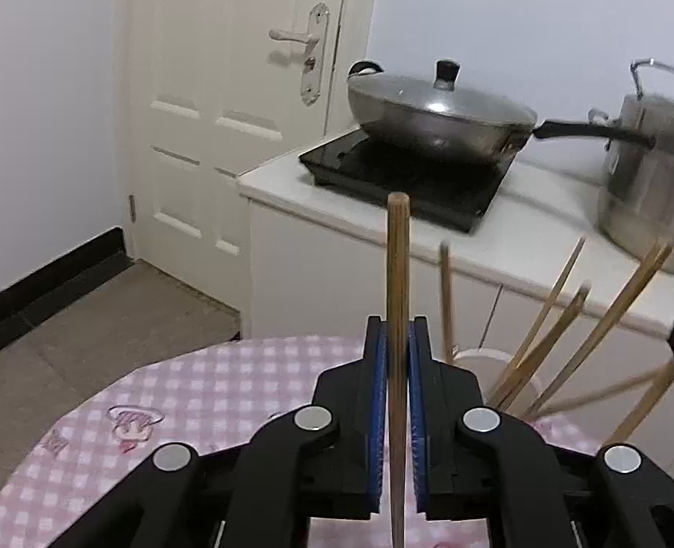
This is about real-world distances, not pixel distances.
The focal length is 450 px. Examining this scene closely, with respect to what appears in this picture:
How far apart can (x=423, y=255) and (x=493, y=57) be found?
0.543 metres

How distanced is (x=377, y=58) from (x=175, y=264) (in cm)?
109.1

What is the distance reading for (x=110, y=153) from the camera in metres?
1.547

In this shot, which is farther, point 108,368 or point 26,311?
point 26,311

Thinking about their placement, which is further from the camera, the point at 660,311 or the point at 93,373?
the point at 93,373

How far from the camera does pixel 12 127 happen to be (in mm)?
1138

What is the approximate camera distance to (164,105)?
1.332 metres

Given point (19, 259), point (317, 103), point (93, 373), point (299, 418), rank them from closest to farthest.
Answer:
point (299, 418) → point (317, 103) → point (93, 373) → point (19, 259)

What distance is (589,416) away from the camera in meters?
0.551

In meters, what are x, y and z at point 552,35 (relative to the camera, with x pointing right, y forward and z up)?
(0.425, 0.747, 0.474)

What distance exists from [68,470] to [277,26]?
1.066 metres

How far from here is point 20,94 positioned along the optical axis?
111.1cm

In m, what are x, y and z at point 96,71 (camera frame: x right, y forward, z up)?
(-0.873, 1.331, 0.670)

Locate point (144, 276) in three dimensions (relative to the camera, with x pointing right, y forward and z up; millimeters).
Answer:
(-757, 1676, -25)

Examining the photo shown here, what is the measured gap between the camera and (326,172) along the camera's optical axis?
62.9 centimetres

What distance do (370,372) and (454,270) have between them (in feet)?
1.553

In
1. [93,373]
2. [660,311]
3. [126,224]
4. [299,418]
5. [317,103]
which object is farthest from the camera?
[126,224]

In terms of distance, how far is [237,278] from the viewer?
1506mm

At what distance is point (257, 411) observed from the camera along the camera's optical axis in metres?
0.403

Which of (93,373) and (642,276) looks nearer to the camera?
(642,276)

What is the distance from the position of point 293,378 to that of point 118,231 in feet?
5.109

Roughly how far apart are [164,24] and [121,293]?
95.1 cm

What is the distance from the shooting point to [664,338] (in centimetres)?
45.3
